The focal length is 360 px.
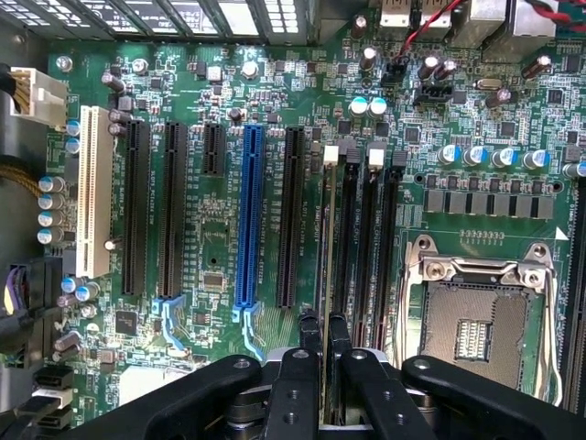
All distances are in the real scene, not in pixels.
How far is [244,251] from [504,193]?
129 millimetres

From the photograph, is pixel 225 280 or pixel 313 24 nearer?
pixel 313 24

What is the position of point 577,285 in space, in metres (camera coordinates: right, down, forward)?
(0.138, 0.030, 0.173)

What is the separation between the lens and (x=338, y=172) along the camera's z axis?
0.179 metres

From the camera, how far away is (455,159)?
176 millimetres

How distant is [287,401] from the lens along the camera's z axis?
83 mm

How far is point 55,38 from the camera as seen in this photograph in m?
0.188

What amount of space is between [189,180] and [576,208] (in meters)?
0.194

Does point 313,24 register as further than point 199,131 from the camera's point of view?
No

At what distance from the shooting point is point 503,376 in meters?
0.179

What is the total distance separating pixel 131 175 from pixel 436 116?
0.510 ft

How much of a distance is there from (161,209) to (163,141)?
3.6 cm

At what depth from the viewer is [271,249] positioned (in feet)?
0.612

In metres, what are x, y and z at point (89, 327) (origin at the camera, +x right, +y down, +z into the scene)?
(-0.112, 0.057, 0.197)

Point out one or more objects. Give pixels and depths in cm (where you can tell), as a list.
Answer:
- open processor socket (476,321): 17.8 cm
- ram (325,276)
- green motherboard (211,303): 19.1 cm

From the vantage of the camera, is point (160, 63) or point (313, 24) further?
point (160, 63)

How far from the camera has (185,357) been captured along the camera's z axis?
194mm

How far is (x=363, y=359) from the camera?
109 mm
